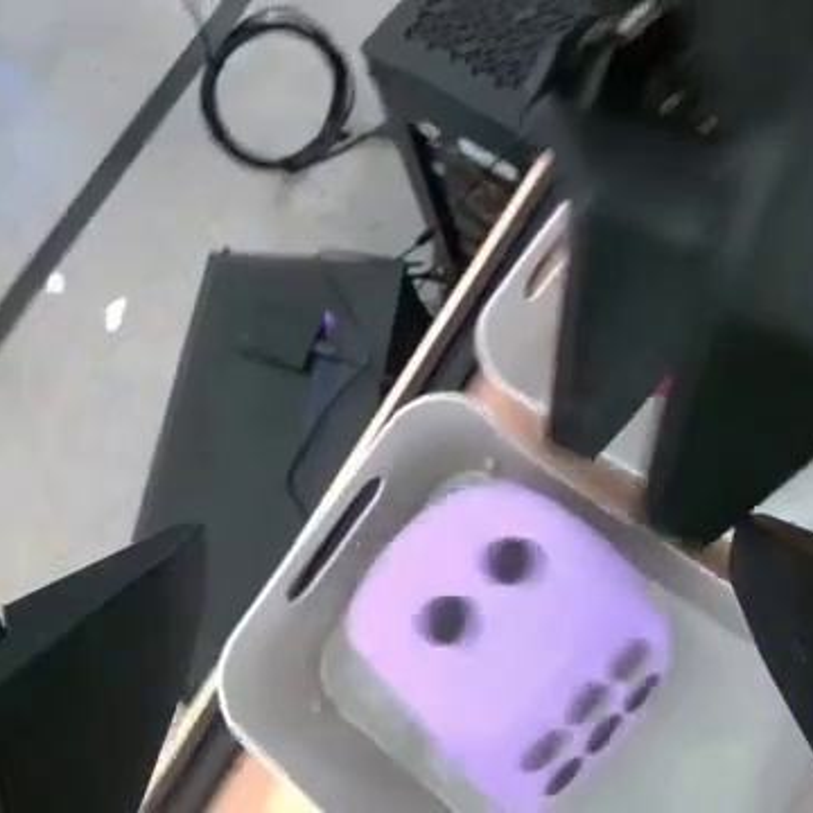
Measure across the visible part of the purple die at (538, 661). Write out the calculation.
True size ≈ 8.9 cm
Edge pixels: (410, 525), (611, 739)
Apparent size = √((611 - 410)² + (739 - 525)²) = 294 px
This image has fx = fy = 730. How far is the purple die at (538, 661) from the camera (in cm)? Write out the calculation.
Distance from the camera = focal length × true size / apparent size = 730 × 8.9 / 294 = 22.1 cm
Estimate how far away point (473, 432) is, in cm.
28.2
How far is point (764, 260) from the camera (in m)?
0.09
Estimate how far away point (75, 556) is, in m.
1.29
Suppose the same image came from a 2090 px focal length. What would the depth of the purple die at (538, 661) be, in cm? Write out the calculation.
Distance from the camera = focal length × true size / apparent size = 2090 × 8.9 / 294 = 63.3 cm
